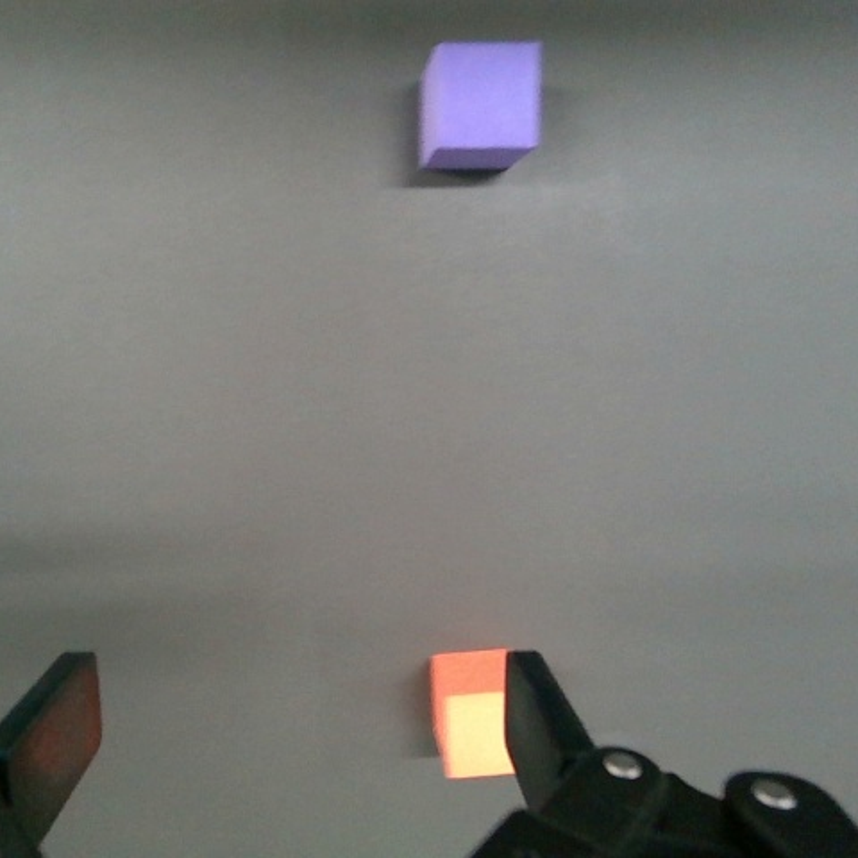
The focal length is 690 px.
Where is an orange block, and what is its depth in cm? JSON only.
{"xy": [465, 678], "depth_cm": 49.6}
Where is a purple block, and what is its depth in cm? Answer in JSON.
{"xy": [478, 84], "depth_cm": 41.3}
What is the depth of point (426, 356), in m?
0.496
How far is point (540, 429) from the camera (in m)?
0.506
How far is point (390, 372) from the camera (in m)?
0.497
